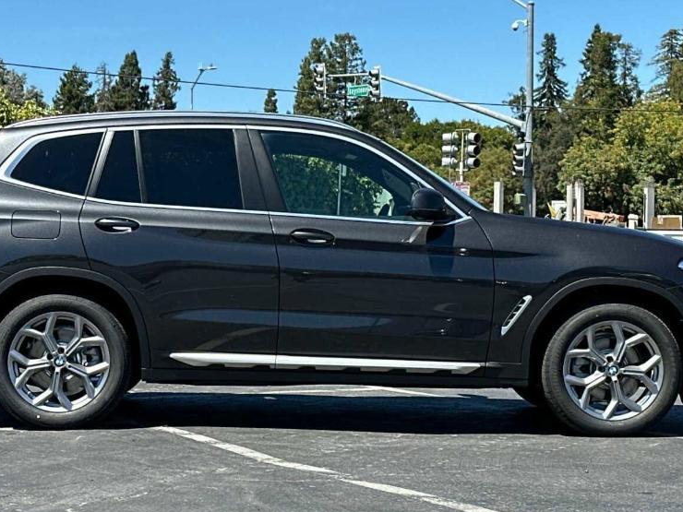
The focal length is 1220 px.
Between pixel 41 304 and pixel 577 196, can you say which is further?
pixel 577 196

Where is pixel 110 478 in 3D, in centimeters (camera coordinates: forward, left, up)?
(576, 109, -105)

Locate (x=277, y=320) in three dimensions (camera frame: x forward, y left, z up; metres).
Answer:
(6.87, 0.36, -0.36)

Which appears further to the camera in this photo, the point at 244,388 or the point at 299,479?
the point at 244,388

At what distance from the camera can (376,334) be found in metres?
6.87

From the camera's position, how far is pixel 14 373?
6.92 m

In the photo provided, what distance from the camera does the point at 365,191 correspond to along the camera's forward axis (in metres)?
7.11

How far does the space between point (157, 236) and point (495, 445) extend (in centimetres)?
223

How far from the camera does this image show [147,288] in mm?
6883

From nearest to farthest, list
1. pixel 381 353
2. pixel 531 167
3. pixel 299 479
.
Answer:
pixel 299 479 < pixel 381 353 < pixel 531 167

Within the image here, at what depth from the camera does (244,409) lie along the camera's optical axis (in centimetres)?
804

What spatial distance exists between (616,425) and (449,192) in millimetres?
1641

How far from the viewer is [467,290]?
22.7ft

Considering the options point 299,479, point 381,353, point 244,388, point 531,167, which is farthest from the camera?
point 531,167

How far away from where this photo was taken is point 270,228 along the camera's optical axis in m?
6.93

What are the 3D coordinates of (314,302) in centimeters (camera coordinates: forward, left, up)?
(687, 15, -26)

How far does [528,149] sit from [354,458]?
2853 cm

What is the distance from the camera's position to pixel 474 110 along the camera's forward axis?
3498 centimetres

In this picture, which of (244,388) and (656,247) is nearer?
(656,247)

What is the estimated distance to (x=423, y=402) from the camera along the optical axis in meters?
8.52

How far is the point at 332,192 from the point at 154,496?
7.68 ft

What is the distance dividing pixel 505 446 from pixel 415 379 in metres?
0.62

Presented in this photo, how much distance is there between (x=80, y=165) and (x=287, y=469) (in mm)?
2305
